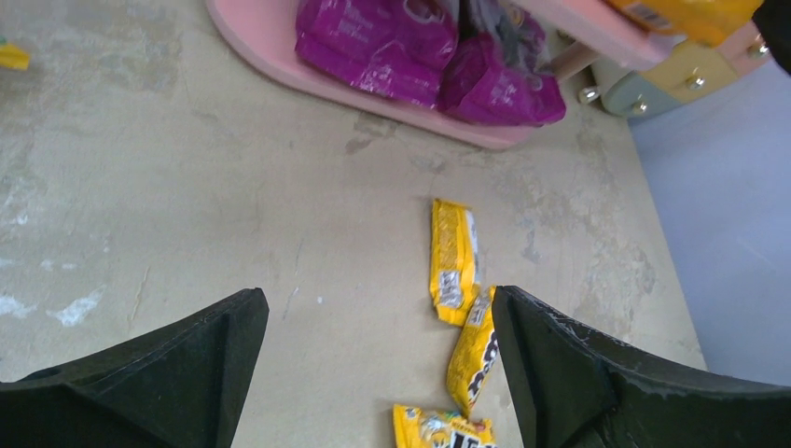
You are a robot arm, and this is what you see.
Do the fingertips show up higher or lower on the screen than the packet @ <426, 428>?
Higher
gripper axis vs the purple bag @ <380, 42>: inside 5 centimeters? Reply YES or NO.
YES
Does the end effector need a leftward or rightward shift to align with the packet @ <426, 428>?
Right
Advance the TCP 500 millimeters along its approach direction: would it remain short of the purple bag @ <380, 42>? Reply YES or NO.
NO
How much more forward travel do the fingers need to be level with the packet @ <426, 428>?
16 millimeters
